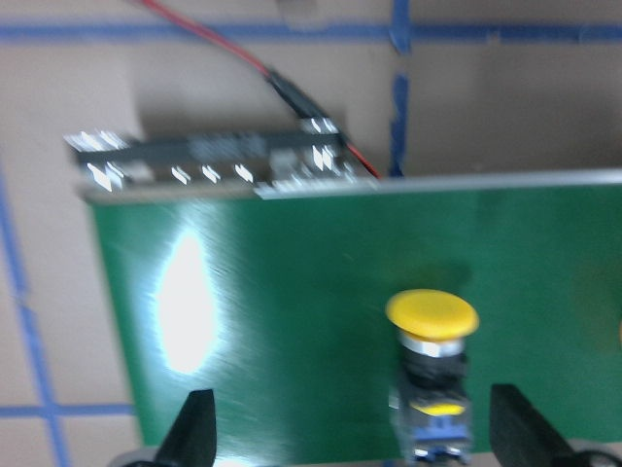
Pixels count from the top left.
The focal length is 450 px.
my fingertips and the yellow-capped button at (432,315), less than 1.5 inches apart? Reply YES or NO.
NO.
